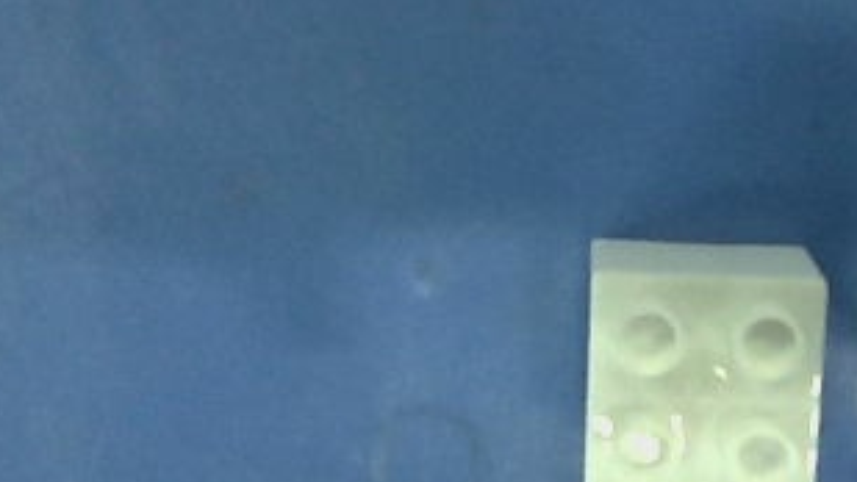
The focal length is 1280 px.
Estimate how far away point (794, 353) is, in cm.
19.7
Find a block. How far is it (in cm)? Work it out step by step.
Location: (703, 331)
Edge pixels: (590, 369), (820, 377)
Size in the image = √((820 - 590)² + (377 - 369)²) = 230 px
Real size ≈ 3.5 cm
Depth = focal length · real size / size in the image = 1280 · 3.5 / 230 = 19.5 cm
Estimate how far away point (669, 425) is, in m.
0.198
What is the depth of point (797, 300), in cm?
19.8
